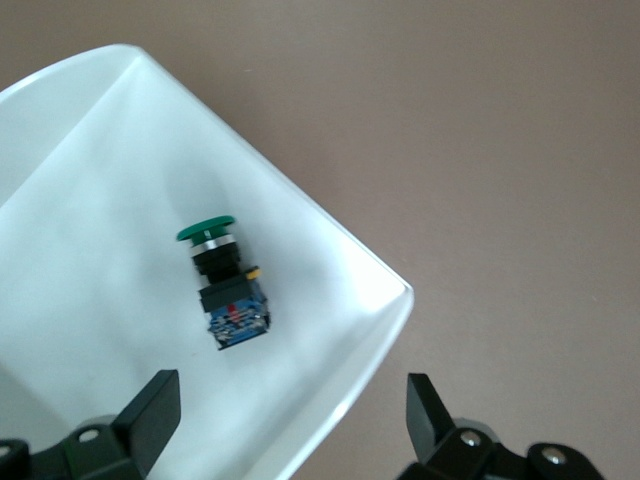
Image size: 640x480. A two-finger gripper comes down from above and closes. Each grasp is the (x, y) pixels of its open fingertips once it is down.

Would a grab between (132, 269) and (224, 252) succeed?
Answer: No

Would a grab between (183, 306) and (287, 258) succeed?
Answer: Yes

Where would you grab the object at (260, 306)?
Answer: [[191, 293], [275, 261]]

